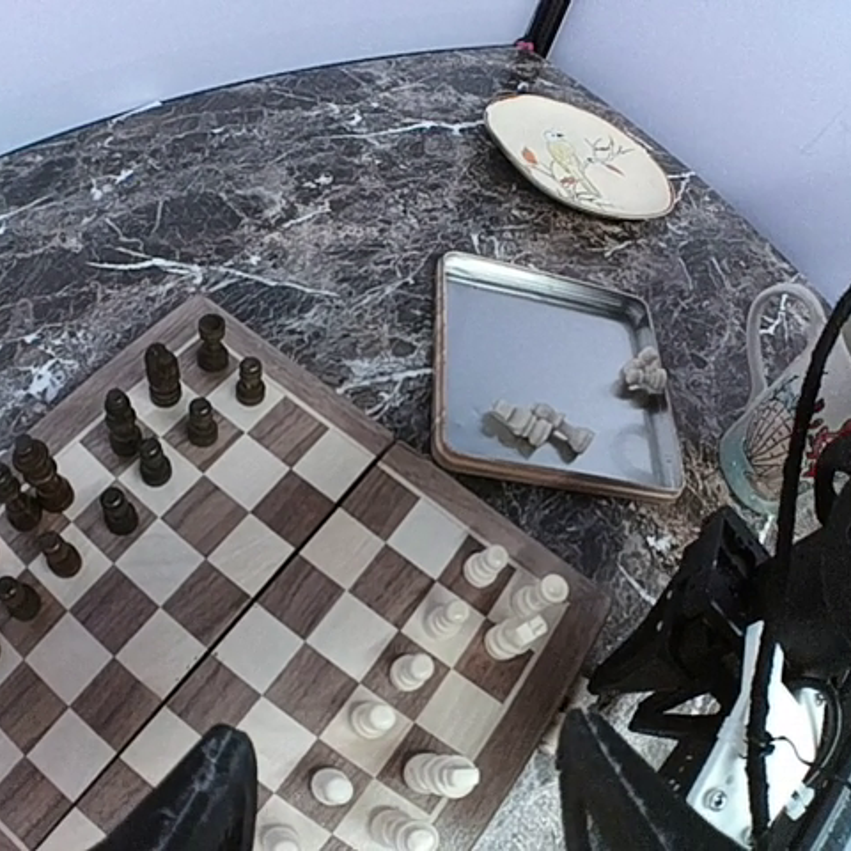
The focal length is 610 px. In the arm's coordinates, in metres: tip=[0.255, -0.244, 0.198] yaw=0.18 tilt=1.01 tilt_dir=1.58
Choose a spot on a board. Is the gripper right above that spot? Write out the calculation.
Board: pixel (281, 568)
Where the gripper would land: (307, 763)
Gap right in the image ~ -0.015 m
Gap up in the image ~ 0.086 m
Image right, in the arm's axes = (cos(yaw), sin(yaw)) = (cos(0.18), sin(0.18)) = (0.984, 0.179)
Image up, in the arm's axes = (-sin(yaw), cos(yaw)) = (-0.179, 0.984)
Move = gap right * image right + gap up * image up = -0.015 * (0.984, 0.179) + 0.086 * (-0.179, 0.984) = (-0.030, 0.082) m
New position = tip + move = (0.255, -0.244) + (-0.030, 0.082) = (0.225, -0.162) m
Length of the move = sqrt((-0.030)**2 + 0.082**2) = 0.087 m
Lined up (within 0.02 m)? 0.087 >= 0.02, so no
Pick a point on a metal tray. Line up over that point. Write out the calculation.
Metal tray: pixel (525, 337)
Where the gripper would land: (307, 763)
Gap right in the image ~ 0.137 m
Gap up in the image ~ 0.268 m
Image right, in the arm's axes = (cos(yaw), sin(yaw)) = (cos(0.18), sin(0.18)) = (0.984, 0.179)
Image up, in the arm's axes = (-sin(yaw), cos(yaw)) = (-0.179, 0.984)
Move = gap right * image right + gap up * image up = 0.137 * (0.984, 0.179) + 0.268 * (-0.179, 0.984) = (0.087, 0.288) m
New position = tip + move = (0.255, -0.244) + (0.087, 0.288) = (0.342, 0.044) m
Length of the move = sqrt(0.087**2 + 0.288**2) = 0.301 m
Lined up already (within 0.02 m)? 0.301 >= 0.02, so no
